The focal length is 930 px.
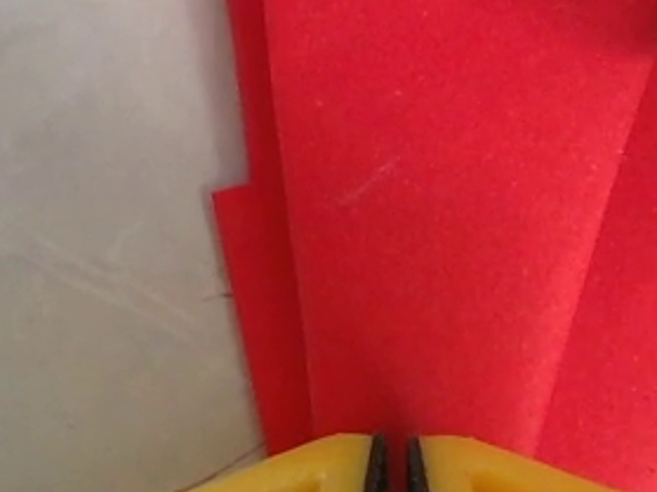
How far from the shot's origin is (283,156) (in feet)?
0.287

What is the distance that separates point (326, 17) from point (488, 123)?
20mm

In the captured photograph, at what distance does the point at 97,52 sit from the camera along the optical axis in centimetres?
8.4

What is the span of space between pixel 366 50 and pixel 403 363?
32 mm

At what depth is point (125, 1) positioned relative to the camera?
8.4 cm

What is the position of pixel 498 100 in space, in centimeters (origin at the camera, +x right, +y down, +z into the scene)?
(1.7, -1.5, 9.3)

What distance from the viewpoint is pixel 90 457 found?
0.090m

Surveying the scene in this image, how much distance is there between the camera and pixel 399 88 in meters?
0.088

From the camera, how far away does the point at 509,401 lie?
4.01 inches

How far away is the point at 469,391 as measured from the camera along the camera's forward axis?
0.324 feet

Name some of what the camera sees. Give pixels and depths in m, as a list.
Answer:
- paper plane (474, 34): 0.090 m

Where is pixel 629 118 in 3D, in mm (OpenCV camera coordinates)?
(34, -14, 101)

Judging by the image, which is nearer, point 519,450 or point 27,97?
point 27,97

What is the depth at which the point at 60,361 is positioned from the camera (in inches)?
3.44

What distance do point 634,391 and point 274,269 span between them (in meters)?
0.049
